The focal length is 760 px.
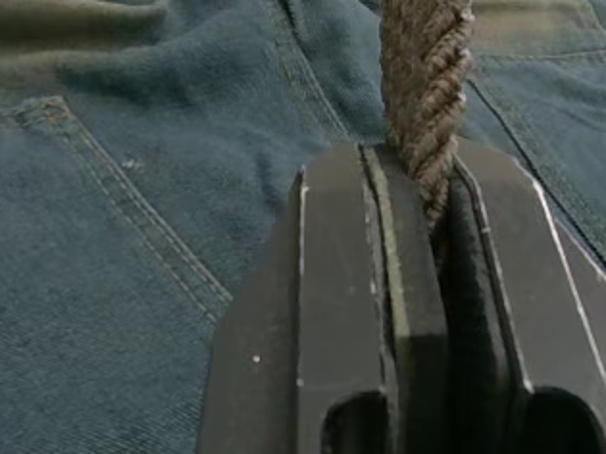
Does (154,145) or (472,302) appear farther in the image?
(154,145)

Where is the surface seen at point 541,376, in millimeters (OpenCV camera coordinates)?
(18, 11, 58)

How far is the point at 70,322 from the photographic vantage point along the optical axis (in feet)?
0.703

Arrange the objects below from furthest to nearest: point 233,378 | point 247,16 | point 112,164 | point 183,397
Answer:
point 247,16
point 112,164
point 183,397
point 233,378

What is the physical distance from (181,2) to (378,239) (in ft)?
0.910

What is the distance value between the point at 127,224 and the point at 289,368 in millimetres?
190

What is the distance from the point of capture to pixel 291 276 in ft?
0.223

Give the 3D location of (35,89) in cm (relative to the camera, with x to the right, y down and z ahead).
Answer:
(-9.6, -5.0, 27.7)

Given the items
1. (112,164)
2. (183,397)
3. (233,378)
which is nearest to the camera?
(233,378)

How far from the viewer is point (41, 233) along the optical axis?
235mm

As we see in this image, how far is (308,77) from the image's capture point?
1.037ft

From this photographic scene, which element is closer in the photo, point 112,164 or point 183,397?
point 183,397

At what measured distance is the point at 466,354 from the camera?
0.214 feet

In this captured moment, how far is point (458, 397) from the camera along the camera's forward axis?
6.6cm

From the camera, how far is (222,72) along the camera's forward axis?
12.09 inches

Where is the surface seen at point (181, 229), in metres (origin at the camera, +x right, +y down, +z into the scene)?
(-0.038, 0.000, 0.246)

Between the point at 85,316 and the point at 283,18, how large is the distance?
17.5 centimetres

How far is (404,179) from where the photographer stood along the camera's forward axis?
0.255ft

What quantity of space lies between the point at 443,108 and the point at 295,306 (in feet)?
0.085

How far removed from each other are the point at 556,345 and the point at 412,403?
0.042ft

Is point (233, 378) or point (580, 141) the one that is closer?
point (233, 378)

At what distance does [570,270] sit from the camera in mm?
66
